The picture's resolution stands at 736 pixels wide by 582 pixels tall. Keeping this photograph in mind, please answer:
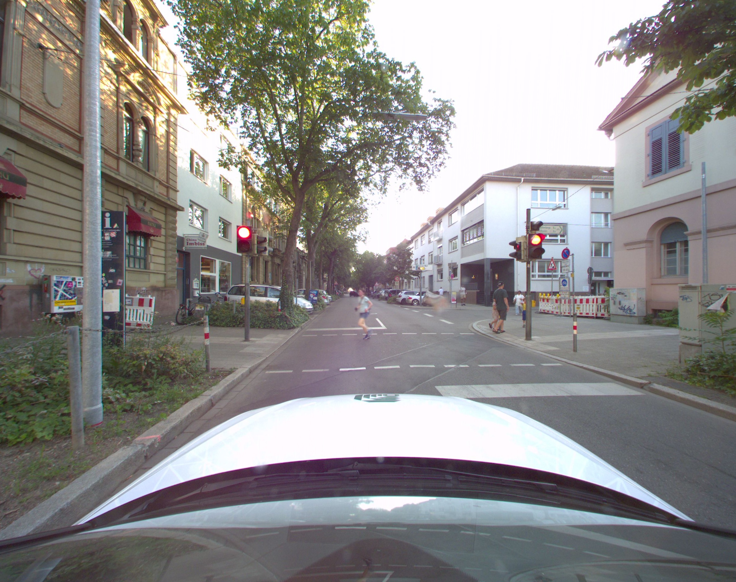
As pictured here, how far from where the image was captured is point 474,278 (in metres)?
28.5

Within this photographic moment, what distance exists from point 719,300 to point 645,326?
657 centimetres

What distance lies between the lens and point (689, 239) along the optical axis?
30.9 ft

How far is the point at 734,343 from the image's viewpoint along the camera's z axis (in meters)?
3.95

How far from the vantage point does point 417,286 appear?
47168mm

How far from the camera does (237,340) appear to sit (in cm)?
776

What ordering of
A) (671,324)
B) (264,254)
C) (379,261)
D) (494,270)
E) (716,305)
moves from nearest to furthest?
(671,324) → (716,305) → (264,254) → (494,270) → (379,261)

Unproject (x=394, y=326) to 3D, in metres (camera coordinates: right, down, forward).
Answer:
(0.86, 1.45, 10.91)

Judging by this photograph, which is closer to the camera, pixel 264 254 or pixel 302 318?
pixel 264 254

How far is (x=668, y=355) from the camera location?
584cm

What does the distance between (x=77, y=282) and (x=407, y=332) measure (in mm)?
10094

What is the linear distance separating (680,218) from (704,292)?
24.9ft

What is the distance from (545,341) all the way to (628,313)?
20.3ft

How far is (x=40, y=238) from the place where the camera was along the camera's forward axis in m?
7.48

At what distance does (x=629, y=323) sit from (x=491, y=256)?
42.4ft

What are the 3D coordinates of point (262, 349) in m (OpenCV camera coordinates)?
(-2.76, 1.47, 6.88)

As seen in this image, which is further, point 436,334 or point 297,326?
point 297,326

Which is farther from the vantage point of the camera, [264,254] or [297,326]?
[297,326]

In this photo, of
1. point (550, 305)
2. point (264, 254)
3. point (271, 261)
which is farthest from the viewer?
point (271, 261)

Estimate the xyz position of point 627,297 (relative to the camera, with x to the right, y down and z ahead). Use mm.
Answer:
(10245, 311, 11072)

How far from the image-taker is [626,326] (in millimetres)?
9891

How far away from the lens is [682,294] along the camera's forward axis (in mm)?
5167

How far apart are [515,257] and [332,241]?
2405cm
